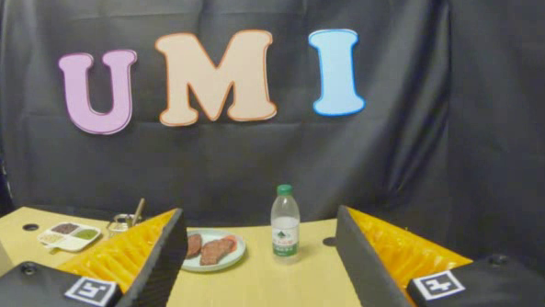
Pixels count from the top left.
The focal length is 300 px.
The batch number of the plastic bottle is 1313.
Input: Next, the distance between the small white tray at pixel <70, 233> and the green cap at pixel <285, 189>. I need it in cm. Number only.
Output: 62.9
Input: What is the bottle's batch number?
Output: The bottle's batch number is 1313.
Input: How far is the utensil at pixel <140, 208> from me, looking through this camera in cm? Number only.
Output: 72.2
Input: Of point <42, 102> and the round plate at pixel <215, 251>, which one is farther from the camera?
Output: point <42, 102>
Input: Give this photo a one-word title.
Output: Tabletop
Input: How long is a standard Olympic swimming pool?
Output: 50 metres
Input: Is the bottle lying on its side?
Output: No, the bottle is standing upright.
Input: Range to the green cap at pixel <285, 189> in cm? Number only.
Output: 62.4
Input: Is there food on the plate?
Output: Yes, there is food on the plate.
